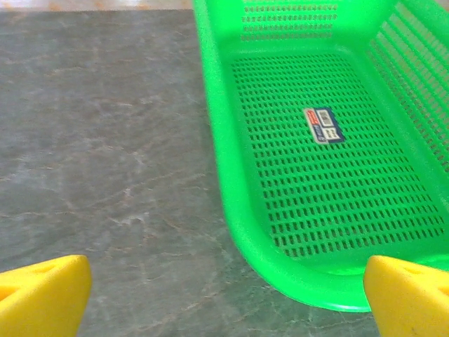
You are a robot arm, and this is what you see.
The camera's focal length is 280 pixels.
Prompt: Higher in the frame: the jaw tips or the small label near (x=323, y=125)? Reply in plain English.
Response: The small label near (x=323, y=125) is higher in the frame.

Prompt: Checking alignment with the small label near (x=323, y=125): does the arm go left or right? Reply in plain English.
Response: The lateral correction needed for the small label near (x=323, y=125) is to the right.

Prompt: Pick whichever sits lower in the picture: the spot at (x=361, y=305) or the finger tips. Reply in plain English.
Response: The spot at (x=361, y=305) is lower in the picture.

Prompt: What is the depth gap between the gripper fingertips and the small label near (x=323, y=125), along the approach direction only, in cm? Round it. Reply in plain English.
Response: In the pointing direction, the distance still to close between the jaws and the small label near (x=323, y=125) is 24 cm.

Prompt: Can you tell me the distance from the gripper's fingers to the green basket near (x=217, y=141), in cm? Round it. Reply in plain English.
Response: The green basket near (x=217, y=141) sits 10 cm from the gripper's fingertips.

